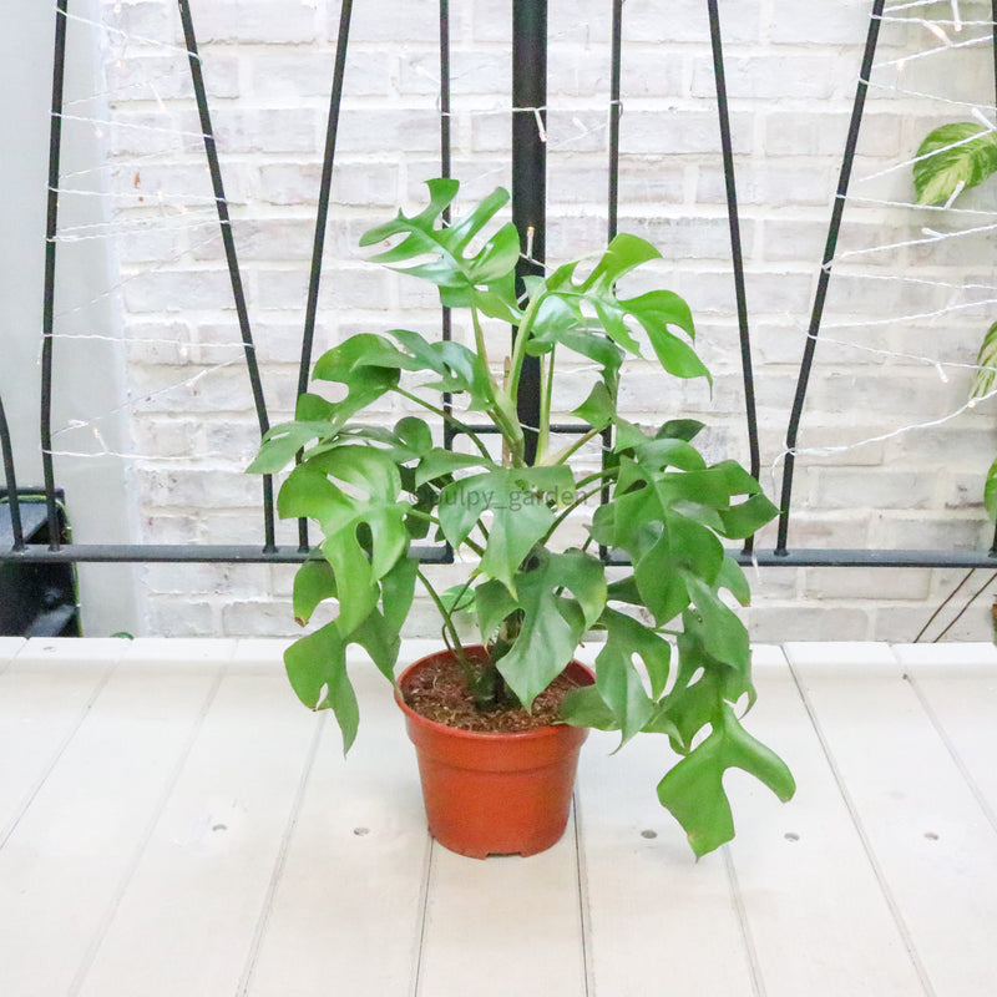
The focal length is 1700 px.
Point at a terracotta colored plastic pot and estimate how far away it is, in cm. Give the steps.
Location: (495, 778)
Edges: (410, 738), (567, 810)
Apparent size = √((567 - 410)² + (810 - 738)²) = 173 px
Actual size ≈ 15.1 cm
Distance = focal length · actual size / apparent size = 1700 · 15.1 / 173 = 148.4 cm
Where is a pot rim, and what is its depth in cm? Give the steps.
Location: (481, 734)
Edges: (396, 697), (586, 729)
Apparent size = √((586 - 396)² + (729 - 697)²) = 193 px
Actual size ≈ 16.4 cm
Distance = focal length · actual size / apparent size = 1700 · 16.4 / 193 = 144.5 cm
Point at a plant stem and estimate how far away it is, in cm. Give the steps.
Location: (546, 411)
Edges: (541, 462), (551, 347)
Apparent size = √((551 - 541)² + (462 - 347)²) = 115 px
Actual size ≈ 10.1 cm
Distance = focal length · actual size / apparent size = 1700 · 10.1 / 115 = 149.3 cm
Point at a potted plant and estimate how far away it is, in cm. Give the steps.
Location: (530, 519)
Edges: (380, 229), (699, 853)
Apparent size = √((699 - 380)² + (853 - 229)²) = 701 px
Actual size ≈ 58.4 cm
Distance = focal length · actual size / apparent size = 1700 · 58.4 / 701 = 141.6 cm
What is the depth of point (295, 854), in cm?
150.6
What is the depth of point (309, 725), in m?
1.712
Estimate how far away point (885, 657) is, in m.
1.830
